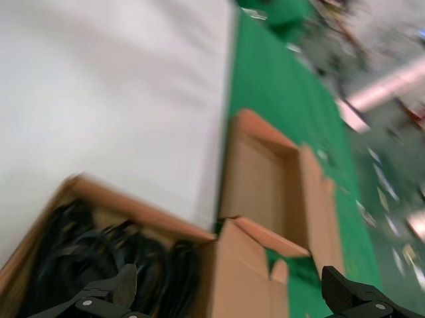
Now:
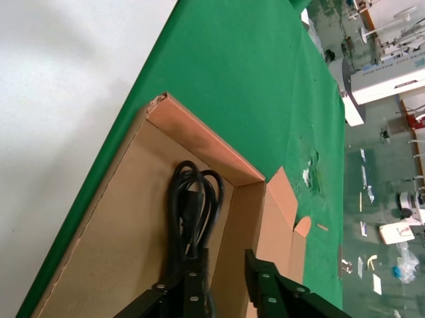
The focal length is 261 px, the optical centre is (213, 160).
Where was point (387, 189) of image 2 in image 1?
[407, 184]
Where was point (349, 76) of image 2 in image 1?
[342, 87]
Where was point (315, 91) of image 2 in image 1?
[316, 100]
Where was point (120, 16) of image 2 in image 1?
[211, 77]
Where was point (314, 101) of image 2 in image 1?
[317, 107]
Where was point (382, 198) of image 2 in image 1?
[404, 193]
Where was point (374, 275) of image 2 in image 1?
[415, 269]
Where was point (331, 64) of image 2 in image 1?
[324, 80]
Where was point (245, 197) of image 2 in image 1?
[290, 162]
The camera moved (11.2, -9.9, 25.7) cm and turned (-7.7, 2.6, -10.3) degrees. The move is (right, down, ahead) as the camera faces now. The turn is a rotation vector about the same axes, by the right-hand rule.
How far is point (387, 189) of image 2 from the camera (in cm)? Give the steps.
In image 1: (407, 184)
Lens distortion: small
Corrected for the turn = (407, 184) rotated by (7.7, -2.6, 10.3) degrees = (383, 181)
Parallax in y = 181 - 189 = -8 px, too small to triangulate
Depth by eye ~ 443.4 cm
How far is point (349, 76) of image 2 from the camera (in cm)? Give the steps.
In image 1: (342, 87)
Lens distortion: small
Corrected for the turn = (342, 87) rotated by (7.7, -2.6, 10.3) degrees = (347, 74)
Parallax in x = 347 - 349 = -2 px, too small to triangulate
Depth by eye ~ 280.8 cm
